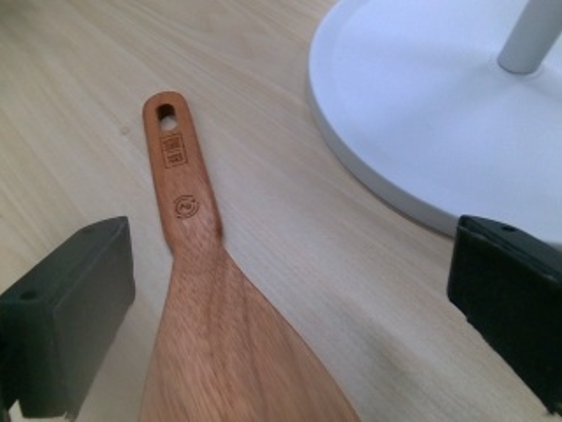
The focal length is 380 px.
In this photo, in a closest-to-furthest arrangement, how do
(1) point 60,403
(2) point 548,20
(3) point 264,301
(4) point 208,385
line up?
(1) point 60,403
(4) point 208,385
(3) point 264,301
(2) point 548,20

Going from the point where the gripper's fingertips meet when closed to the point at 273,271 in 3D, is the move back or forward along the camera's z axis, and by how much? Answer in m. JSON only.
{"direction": "forward", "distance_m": 0.042}

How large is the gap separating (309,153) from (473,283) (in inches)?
4.37

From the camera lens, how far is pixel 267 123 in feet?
0.653

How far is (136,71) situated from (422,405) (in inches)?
8.82

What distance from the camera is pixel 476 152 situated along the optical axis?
17.1 centimetres

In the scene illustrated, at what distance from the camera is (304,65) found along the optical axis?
0.223m

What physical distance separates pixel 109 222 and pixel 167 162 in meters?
0.087

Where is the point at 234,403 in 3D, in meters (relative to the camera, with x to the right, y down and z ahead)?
(-0.015, 0.062, 0.122)

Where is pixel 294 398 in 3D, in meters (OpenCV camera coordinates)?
(0.004, 0.061, 0.125)

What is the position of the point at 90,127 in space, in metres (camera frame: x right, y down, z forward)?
(-0.104, -0.046, 0.202)

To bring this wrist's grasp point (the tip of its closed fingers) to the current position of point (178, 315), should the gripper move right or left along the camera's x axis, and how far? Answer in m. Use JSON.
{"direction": "left", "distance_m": 0.039}

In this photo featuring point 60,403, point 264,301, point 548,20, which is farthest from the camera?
point 548,20

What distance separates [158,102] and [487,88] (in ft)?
0.539

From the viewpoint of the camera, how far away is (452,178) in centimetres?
16.4

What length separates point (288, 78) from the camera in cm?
21.8

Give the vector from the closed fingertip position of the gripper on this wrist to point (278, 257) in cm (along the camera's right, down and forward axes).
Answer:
(-0.3, 1.3, 4.5)

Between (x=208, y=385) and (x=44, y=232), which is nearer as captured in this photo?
(x=208, y=385)

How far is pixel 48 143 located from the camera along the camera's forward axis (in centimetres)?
19.6

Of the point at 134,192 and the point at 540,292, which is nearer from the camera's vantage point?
the point at 540,292

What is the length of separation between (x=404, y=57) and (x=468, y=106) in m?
0.044

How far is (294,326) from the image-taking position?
0.142 meters

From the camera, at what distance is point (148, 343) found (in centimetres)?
13.9

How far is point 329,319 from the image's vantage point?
144mm

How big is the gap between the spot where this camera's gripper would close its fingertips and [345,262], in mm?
52

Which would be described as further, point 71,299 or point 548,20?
point 548,20

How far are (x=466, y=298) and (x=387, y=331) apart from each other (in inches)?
2.11
